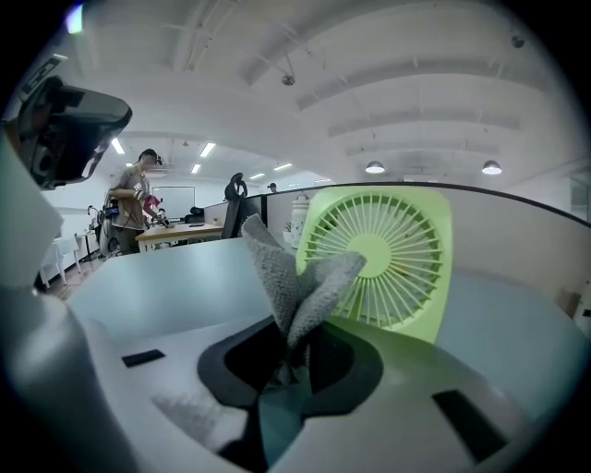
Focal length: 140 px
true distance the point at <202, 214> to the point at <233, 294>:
2.40 m
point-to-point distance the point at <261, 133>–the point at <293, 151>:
1.01 m
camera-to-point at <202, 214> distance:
2.07 m
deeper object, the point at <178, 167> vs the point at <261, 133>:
the point at <178, 167>
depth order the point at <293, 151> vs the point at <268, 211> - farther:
the point at <293, 151>
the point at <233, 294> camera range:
0.23 m
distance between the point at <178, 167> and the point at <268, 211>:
6.35 m
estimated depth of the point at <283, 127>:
2.85 m
